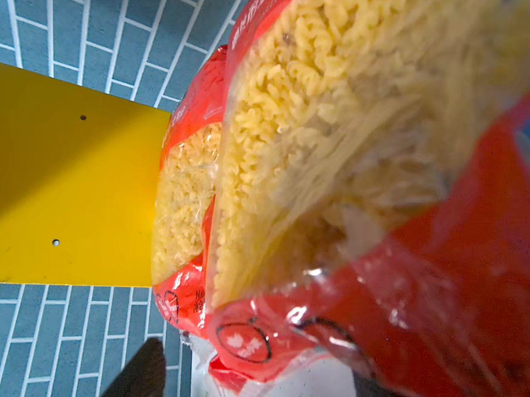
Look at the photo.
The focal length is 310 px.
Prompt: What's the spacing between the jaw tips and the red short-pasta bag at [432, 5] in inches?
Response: About 4.4 inches.

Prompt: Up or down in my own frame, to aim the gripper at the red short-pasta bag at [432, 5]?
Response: Up.

